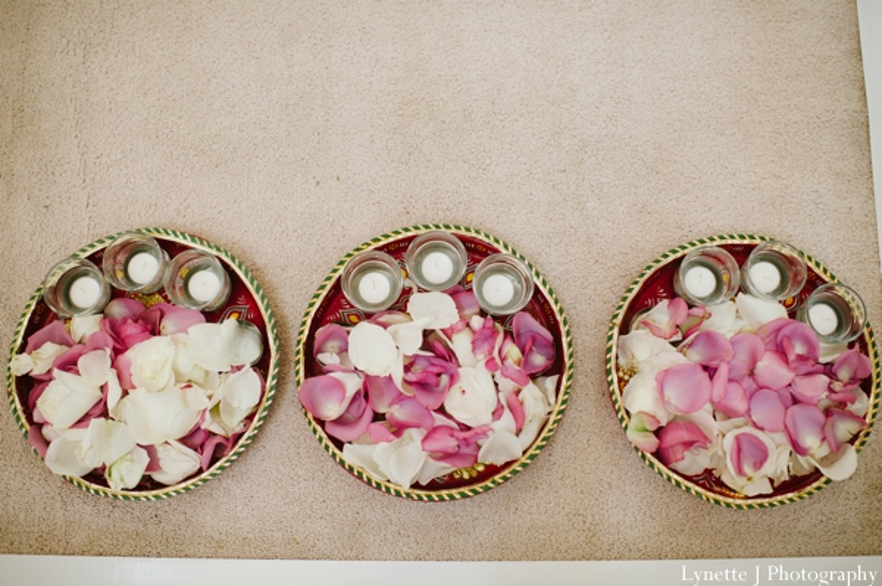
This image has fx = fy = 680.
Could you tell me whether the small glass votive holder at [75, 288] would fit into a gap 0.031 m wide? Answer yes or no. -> No
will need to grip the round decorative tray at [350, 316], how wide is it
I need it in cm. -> 28.0 cm
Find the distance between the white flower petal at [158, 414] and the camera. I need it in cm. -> 65.8 cm
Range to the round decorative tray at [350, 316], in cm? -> 70.9 cm
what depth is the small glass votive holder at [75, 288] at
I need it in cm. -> 70.4 cm
